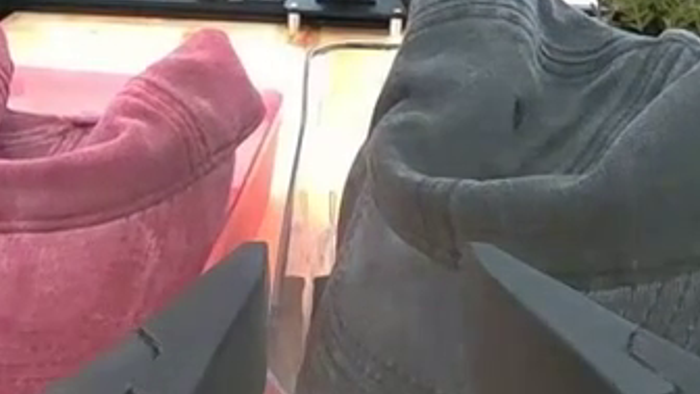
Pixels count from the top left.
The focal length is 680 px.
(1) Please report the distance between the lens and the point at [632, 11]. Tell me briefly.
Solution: Around 47.8cm.
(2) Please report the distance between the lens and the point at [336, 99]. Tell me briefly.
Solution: Around 56.0cm.
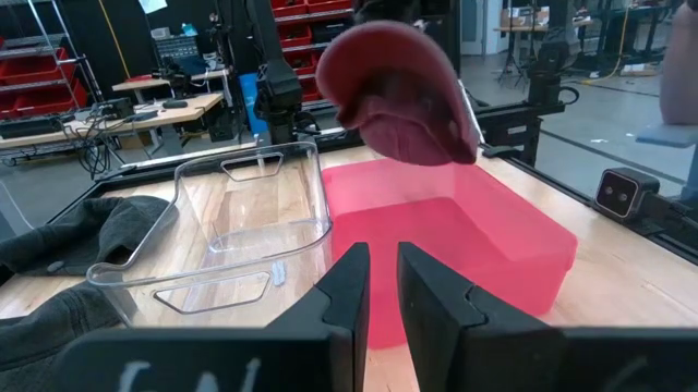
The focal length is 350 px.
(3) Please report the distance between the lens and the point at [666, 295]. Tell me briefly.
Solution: Around 31.1cm.
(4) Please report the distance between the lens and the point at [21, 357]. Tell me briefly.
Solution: Around 27.0cm.
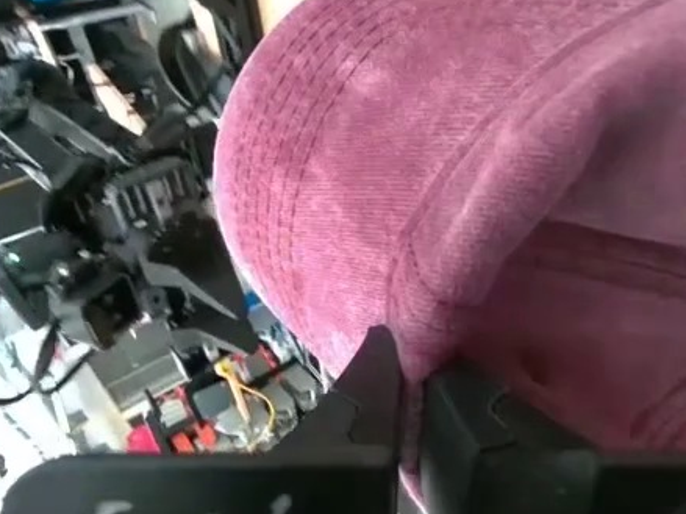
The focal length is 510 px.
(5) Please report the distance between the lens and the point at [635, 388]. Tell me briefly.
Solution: Around 11.4cm.
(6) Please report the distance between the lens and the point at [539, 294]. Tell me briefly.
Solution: Around 11.3cm.
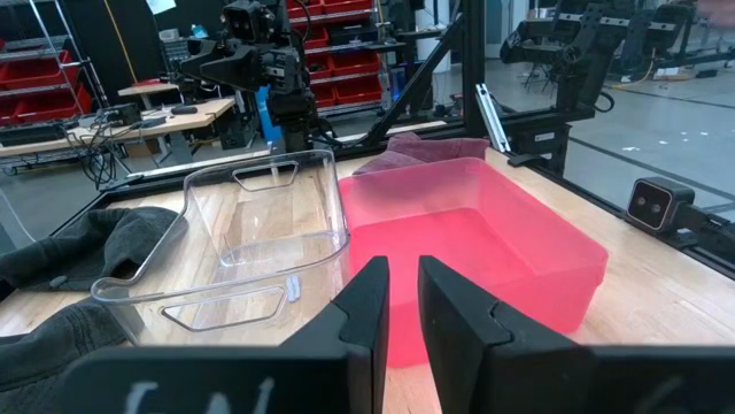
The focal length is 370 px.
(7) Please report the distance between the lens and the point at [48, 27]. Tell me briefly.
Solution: Around 306.0cm.
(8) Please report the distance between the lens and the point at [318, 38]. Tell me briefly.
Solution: Around 339.6cm.
